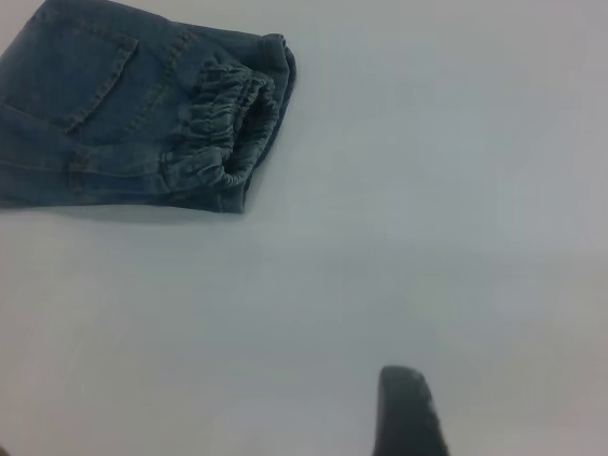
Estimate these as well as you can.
(1) Range to the surface at (256, 63) in mm? Tell me briefly.
Solution: It's roughly 559 millimetres from the lens.
(2) Can you see the pants?
Solution: Yes.
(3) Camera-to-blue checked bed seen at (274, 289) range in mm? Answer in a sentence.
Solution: No blue checked bed in view, so I can't say.
